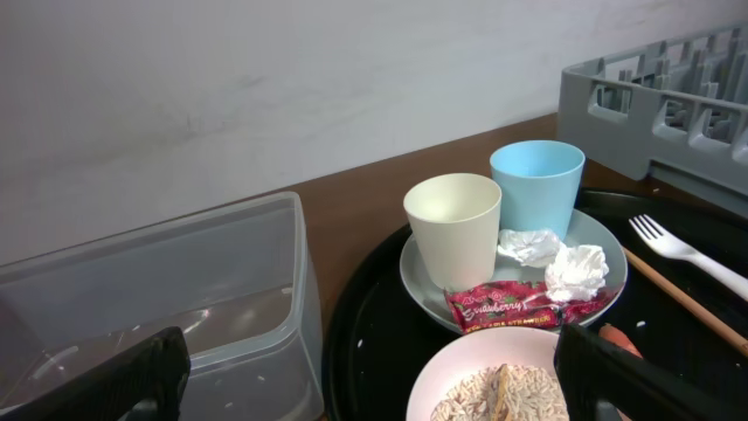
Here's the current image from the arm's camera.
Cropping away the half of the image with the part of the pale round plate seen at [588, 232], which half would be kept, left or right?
left
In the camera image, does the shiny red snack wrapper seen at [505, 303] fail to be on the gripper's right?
no
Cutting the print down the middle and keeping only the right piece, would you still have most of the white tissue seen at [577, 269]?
yes
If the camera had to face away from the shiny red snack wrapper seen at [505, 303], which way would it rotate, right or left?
left
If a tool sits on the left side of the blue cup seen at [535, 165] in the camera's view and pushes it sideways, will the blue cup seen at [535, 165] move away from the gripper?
yes
